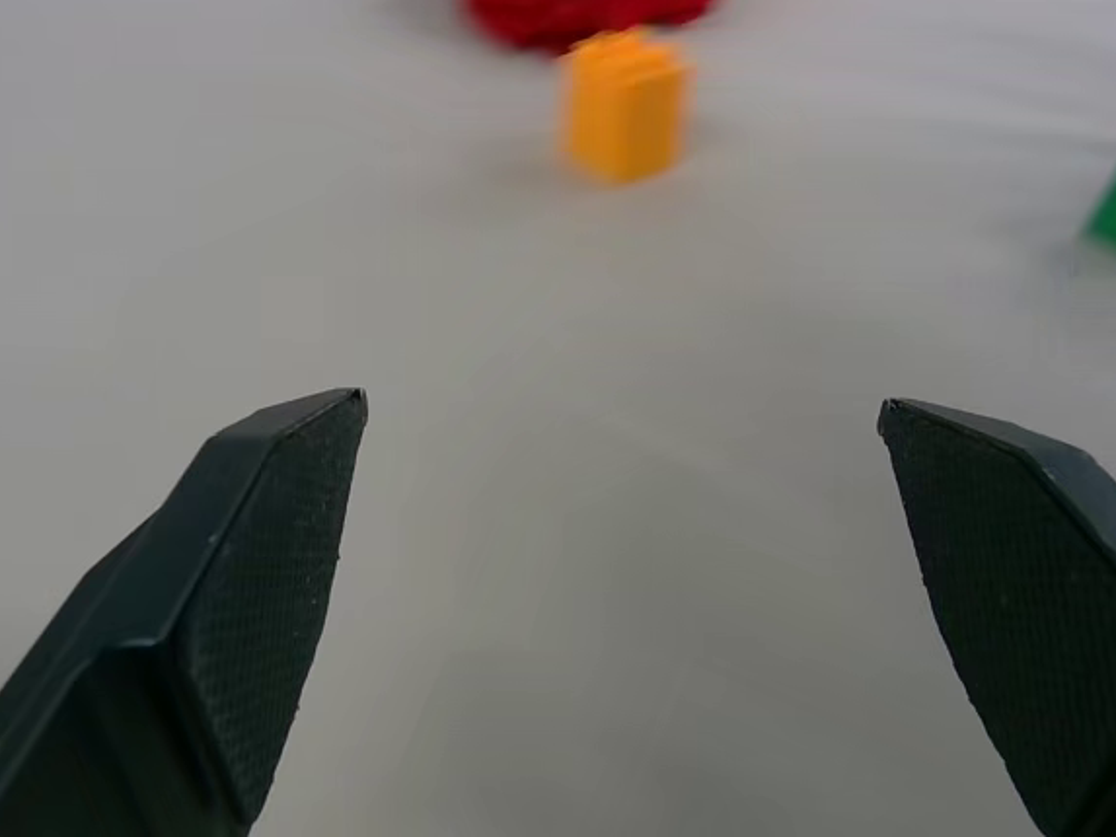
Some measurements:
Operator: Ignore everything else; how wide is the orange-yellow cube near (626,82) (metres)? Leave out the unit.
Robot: 0.041
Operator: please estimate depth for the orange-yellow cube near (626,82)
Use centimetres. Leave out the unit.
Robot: 25.3
